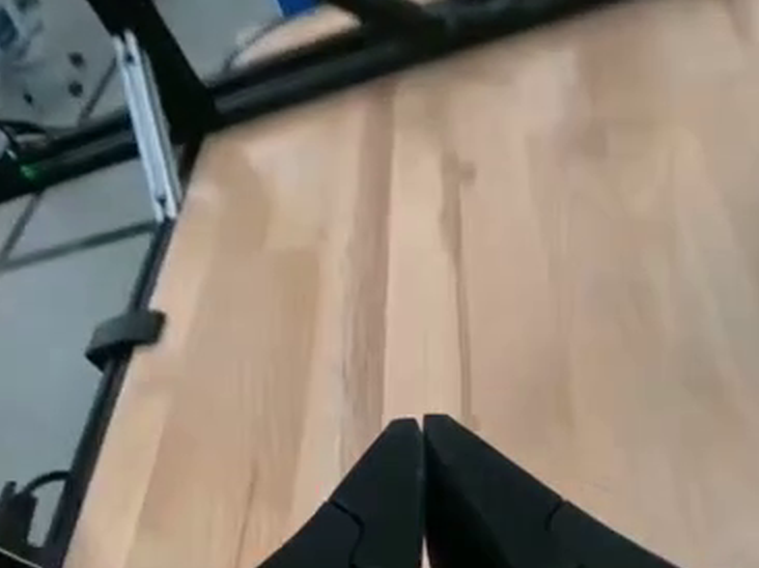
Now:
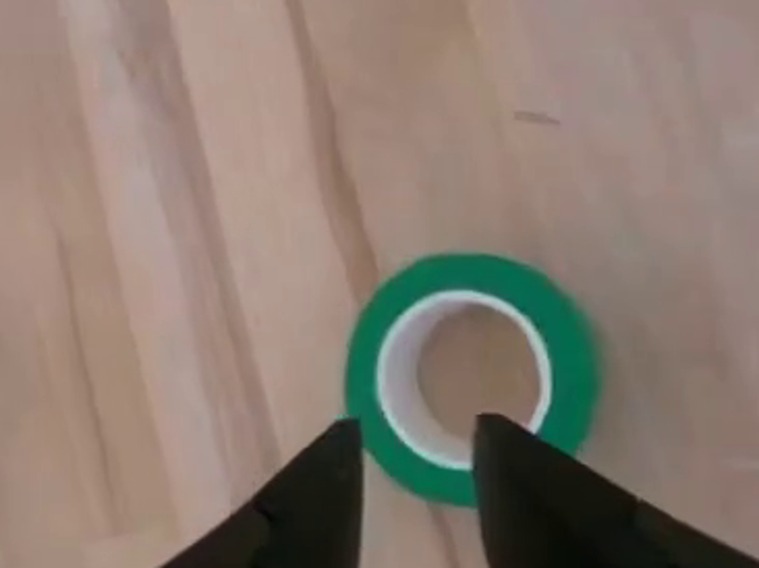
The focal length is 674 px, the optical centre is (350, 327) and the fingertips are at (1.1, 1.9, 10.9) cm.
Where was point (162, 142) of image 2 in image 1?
[353, 433]
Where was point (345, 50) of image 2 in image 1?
[490, 395]
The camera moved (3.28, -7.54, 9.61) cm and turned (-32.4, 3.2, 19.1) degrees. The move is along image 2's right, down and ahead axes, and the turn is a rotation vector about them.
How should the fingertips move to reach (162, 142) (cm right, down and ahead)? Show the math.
In image 1: (353, 433)
Lens distortion: small
With the camera's turn undone = (353, 433) rotated by (32.4, -3.2, -19.1) degrees = (283, 41)
Shift in x = 283 − 162 = 121 px
Pixels from centre = 283 − 350 = -67 px
Depth = (focal length × move right − pixels from centre × move ahead) ÷ shift = (674 × 3.28 − (-67) × 9.61) ÷ 121 = (2210.72 − (-643.87)) ÷ 121 = 2854.59 ÷ 121 = 23.6 cm
Right of the camera = (x − centre x) × depth ÷ focal length = (162 − 350) × 23.6 ÷ 674 = -6.6 cm
Down from the camera = (y − centre y) × depth ÷ focal length = (142 − 327) × 23.6 ÷ 674 = -6.5 cm
From the fingertips = (right, down, depth) − fingertips = (-6.6, -6.5, 23.6) − (1.1, 1.9, 10.9) = (-7.7, -8.4, 12.7) cm
If I closed now, would that point be between the fingertips? no
